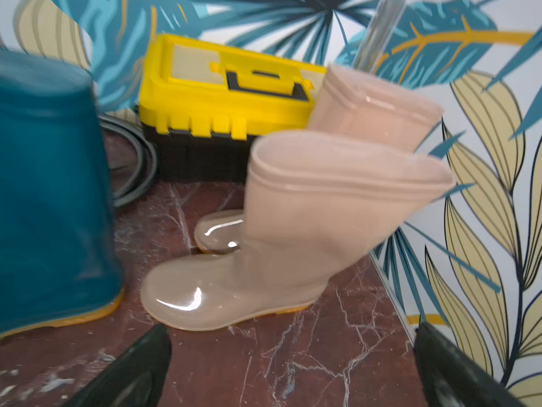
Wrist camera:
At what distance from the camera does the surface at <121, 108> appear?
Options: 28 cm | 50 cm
50 cm
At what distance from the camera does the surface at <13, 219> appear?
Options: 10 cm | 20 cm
20 cm
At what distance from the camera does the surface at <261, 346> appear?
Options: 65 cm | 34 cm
34 cm
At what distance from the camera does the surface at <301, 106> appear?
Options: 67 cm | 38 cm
38 cm
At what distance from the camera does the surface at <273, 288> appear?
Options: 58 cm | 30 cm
30 cm
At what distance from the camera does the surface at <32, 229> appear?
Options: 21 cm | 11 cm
21 cm
